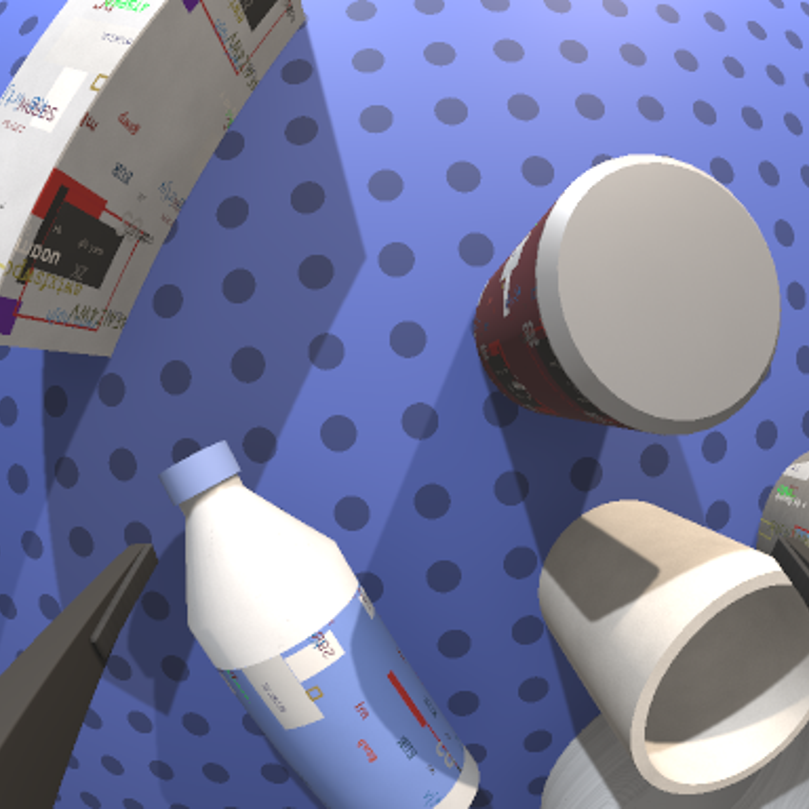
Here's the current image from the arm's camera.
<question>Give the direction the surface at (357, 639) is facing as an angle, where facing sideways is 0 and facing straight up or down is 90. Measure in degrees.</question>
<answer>33</answer>
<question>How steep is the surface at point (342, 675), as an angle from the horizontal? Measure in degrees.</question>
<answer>34</answer>
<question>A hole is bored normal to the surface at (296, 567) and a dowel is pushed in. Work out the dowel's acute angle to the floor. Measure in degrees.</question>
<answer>35</answer>
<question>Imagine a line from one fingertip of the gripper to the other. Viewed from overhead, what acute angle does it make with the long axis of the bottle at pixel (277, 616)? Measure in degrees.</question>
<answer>62</answer>
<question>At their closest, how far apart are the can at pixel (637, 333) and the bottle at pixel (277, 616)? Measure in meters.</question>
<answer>0.09</answer>
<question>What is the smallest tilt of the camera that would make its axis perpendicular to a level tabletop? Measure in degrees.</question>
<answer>2</answer>
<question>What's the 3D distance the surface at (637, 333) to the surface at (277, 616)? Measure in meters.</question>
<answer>0.14</answer>
